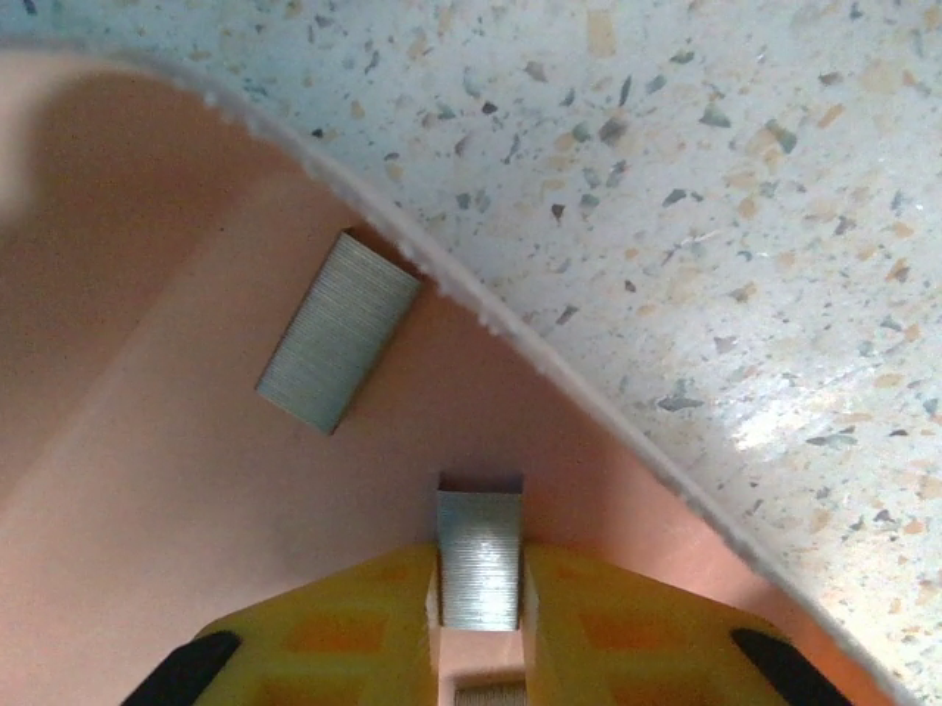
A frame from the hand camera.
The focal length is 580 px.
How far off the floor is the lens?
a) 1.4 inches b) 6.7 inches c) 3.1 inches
c

